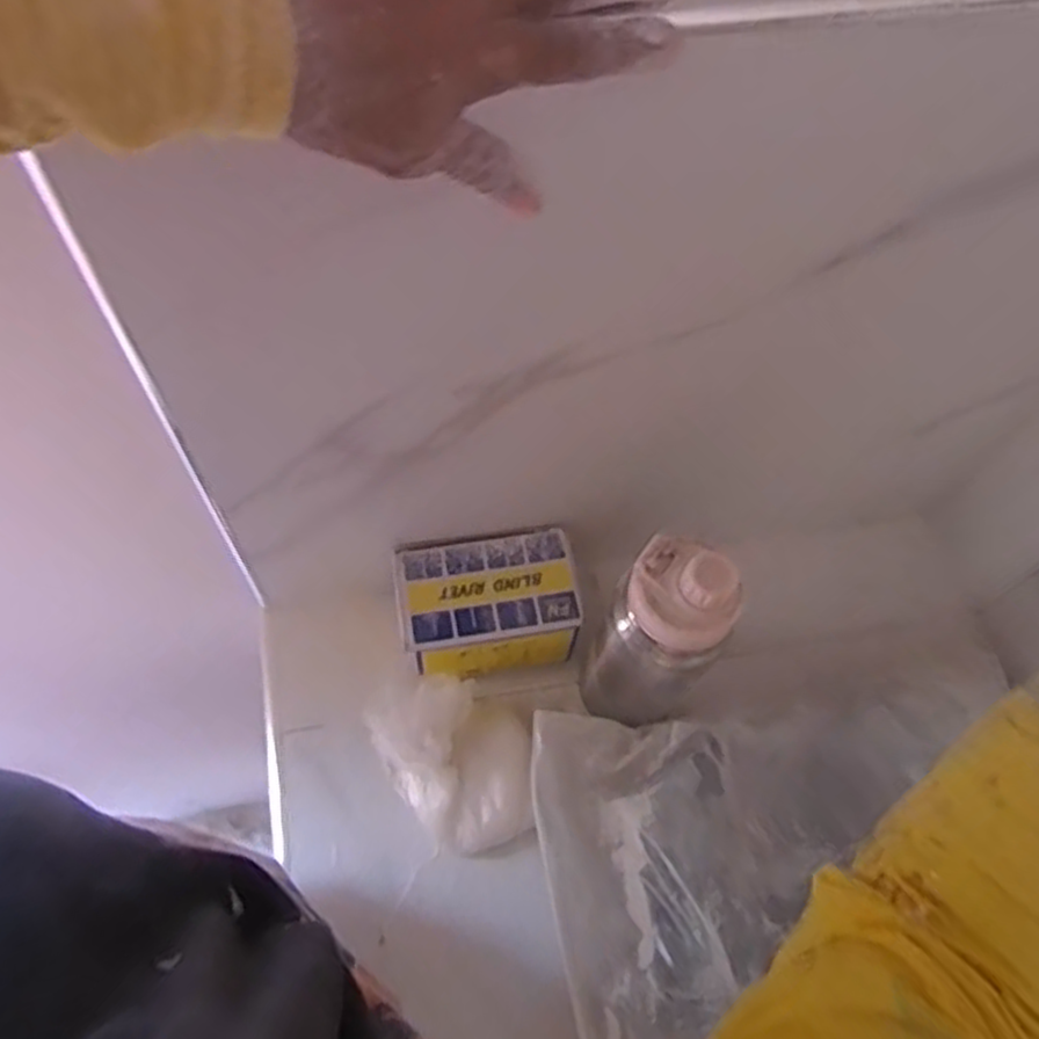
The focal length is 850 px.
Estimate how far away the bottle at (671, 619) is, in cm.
59.7
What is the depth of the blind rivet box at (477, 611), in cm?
68.5
